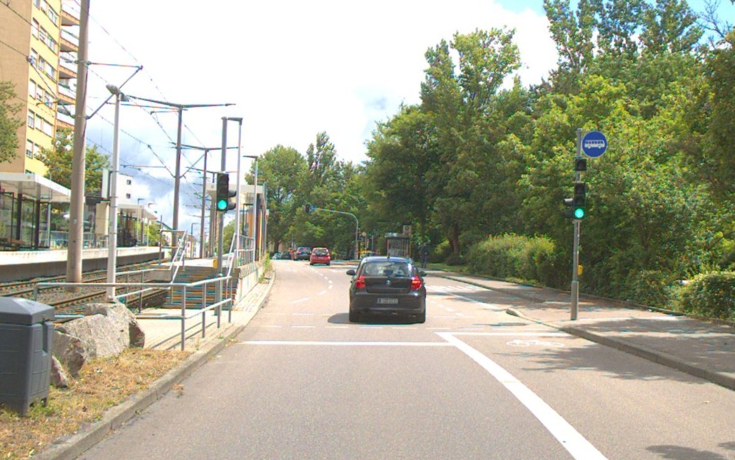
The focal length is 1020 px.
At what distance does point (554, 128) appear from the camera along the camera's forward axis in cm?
3550

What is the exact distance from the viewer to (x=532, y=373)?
13069mm

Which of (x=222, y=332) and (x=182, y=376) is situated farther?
(x=222, y=332)

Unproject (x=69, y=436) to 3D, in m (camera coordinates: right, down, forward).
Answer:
(-2.24, 1.48, 7.76)

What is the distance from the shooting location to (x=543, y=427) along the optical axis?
9.02m

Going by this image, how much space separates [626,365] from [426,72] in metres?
66.8

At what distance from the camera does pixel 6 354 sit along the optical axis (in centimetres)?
796

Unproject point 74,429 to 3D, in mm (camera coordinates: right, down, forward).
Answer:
(-2254, 1470, 7937)

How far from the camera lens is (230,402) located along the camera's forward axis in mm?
10428

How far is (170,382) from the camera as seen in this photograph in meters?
11.2

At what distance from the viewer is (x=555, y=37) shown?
76.5 meters

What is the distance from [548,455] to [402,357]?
23.6 feet

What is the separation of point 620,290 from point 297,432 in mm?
24521

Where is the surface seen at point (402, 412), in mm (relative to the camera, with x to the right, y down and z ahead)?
(346, 1683, 9837)

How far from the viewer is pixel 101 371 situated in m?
11.0

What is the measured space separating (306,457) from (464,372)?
566 centimetres

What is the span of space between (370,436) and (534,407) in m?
2.25

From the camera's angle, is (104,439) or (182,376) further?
(182,376)

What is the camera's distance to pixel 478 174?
2634 inches

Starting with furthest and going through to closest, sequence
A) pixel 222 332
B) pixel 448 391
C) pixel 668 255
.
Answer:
pixel 668 255, pixel 222 332, pixel 448 391

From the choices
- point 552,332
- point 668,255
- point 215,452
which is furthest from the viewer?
point 668,255

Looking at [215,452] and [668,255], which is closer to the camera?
[215,452]

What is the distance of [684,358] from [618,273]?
17990 mm
